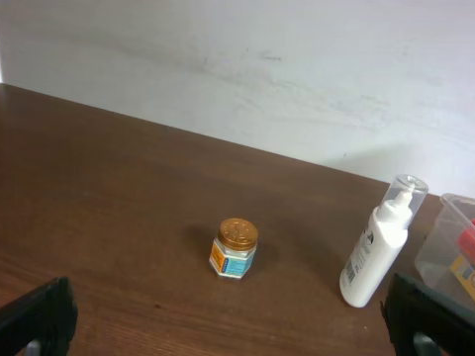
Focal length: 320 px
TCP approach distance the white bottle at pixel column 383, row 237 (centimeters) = 17
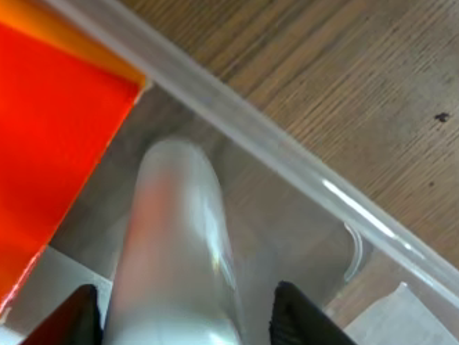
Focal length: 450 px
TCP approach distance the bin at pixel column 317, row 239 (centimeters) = 9
